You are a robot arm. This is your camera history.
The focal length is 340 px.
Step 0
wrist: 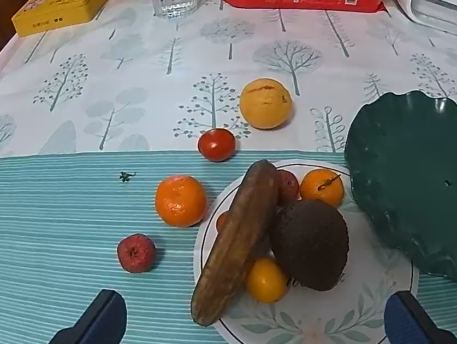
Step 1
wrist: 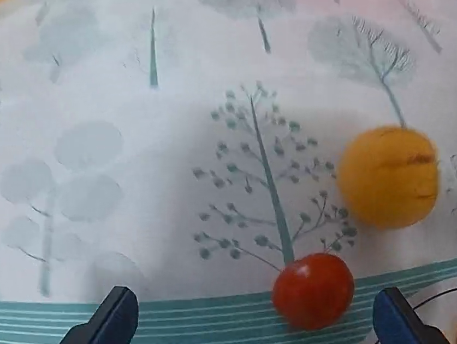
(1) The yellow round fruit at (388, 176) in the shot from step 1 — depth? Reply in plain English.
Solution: The photo places the yellow round fruit at (388, 176) in the shot from step 1 at a depth of 5.4 inches.
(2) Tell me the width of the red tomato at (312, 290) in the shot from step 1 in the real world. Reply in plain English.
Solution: The red tomato at (312, 290) in the shot from step 1 is approximately 1.4 inches in width.
